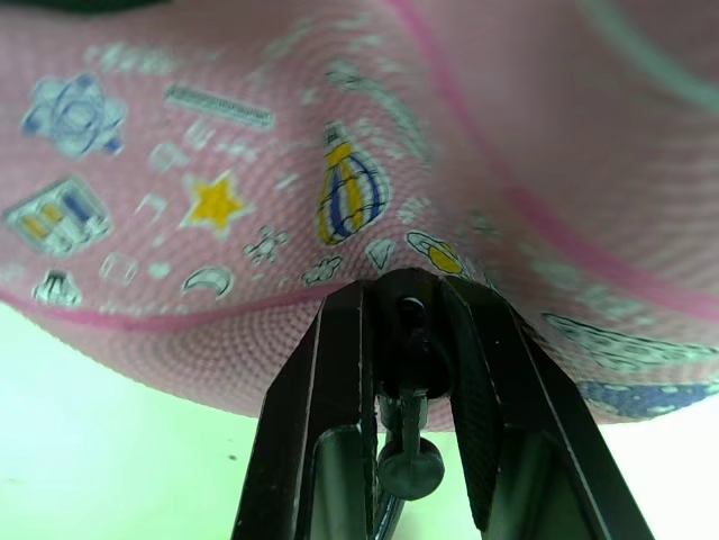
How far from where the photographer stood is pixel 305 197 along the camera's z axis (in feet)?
0.279

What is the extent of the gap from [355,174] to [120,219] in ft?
0.142

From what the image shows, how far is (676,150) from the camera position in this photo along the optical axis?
0.067 m

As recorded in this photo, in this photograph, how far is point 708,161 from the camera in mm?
64

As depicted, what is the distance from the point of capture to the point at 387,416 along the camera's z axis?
0.090m

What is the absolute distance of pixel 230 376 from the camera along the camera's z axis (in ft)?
0.290

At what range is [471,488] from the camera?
0.072 metres

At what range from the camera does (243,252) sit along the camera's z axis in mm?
81

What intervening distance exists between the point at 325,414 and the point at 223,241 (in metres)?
0.035

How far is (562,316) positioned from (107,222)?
0.250 ft

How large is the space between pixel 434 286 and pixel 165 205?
5.2 centimetres

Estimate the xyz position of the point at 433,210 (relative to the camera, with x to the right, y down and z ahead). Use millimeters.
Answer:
(16, -11, 94)

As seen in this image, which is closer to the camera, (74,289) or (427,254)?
(74,289)

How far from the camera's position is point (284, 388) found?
6.5cm

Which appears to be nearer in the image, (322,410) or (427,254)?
(322,410)

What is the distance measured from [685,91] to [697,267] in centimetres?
2.7

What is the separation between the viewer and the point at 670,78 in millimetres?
68

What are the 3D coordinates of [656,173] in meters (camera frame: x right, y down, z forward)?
(0.047, -0.014, 0.068)

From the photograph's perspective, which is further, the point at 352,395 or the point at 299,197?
the point at 299,197

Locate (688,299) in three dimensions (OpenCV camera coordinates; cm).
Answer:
(4.8, 0.5, 6.3)
